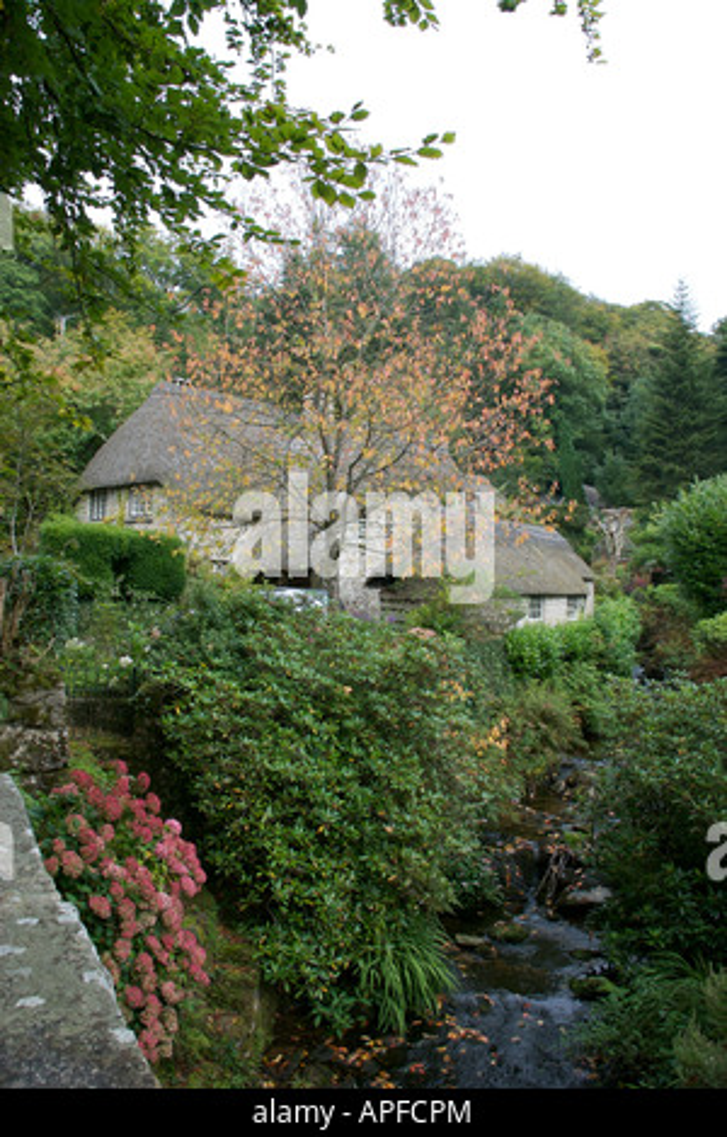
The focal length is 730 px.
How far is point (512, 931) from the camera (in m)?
6.85
